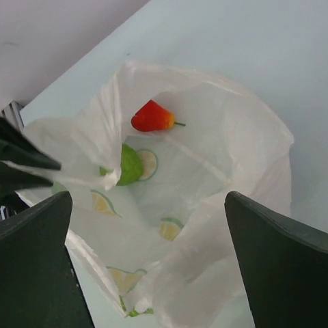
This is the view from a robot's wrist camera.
[request] I'd like the distance from the camera to the spot at x=173, y=183.
a) 9 inches
b) 19 inches
c) 40 inches
[reply] b
[request] From the camera's point of view, how much farther is the spot at x=179, y=169 than the spot at x=300, y=219?
a) 7 inches
b) 4 inches
[reply] b
[request] From the camera, how far is the spot at x=91, y=89?
a) 25 inches
b) 16 inches
c) 10 inches
[reply] a
